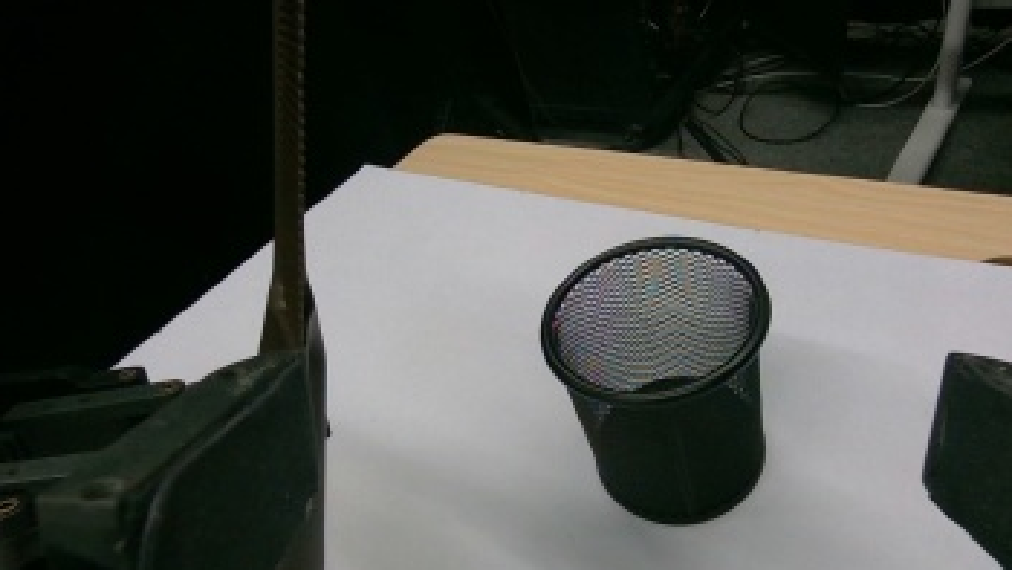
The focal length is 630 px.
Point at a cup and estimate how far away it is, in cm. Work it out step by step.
Position in the image: (660, 311)
Edge pixels: (656, 238), (656, 522)
Span in pixels = 522 − 238 = 284 px
True span ≈ 12.8 cm
Depth = focal length × true span / span in pixels = 630 × 12.8 / 284 = 28.4 cm
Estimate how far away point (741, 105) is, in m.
1.769
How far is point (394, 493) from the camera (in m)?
0.337
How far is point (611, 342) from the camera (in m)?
0.288
